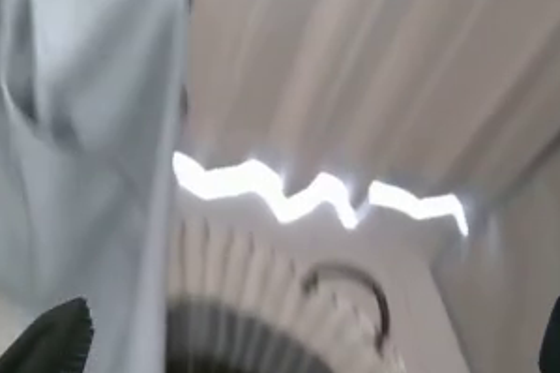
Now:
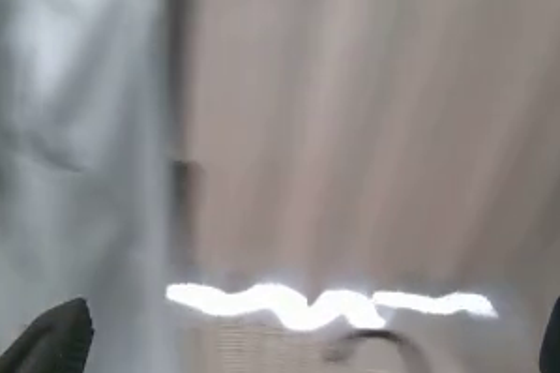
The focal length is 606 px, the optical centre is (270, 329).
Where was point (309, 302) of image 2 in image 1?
[296, 190]
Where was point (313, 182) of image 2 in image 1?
[321, 66]
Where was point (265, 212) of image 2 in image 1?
[264, 90]
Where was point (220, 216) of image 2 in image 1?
[215, 86]
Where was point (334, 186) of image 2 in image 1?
[342, 74]
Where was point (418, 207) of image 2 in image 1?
[425, 109]
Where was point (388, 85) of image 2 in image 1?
out of view
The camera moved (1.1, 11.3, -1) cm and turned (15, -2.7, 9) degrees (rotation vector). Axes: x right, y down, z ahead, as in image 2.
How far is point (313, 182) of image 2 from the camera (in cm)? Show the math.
In image 1: (321, 66)
Lens distortion: small
With the camera's turn undone = (321, 66) rotated by (-15, 2.7, -9) degrees = (318, 231)
Parallax in y = 231 - 182 = 49 px
Pixels from centre = 231 - 329 = -98 px
Depth = (focal length × move down - pixels from centre × move ahead) / parallax = (606 × 11.3 - (-98) × (-1)) / 49 = (6847.8 - 98) / 49 = 6749.8 / 49 = 137.8 cm
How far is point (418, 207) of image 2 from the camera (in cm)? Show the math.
In image 1: (425, 109)
Lens distortion: small
With the camera's turn undone = (425, 109) rotated by (-15, 2.7, -9) degrees = (423, 252)
Parallax in y = 252 - 207 = 45 px
Pixels from centre = 252 - 329 = -77 px
Depth = (focal length × move down - pixels from centre × move ahead) / parallax = (606 × 11.3 - (-77) × (-1)) / 45 = (6847.8 - 77) / 45 = 6770.8 / 45 = 150.5 cm
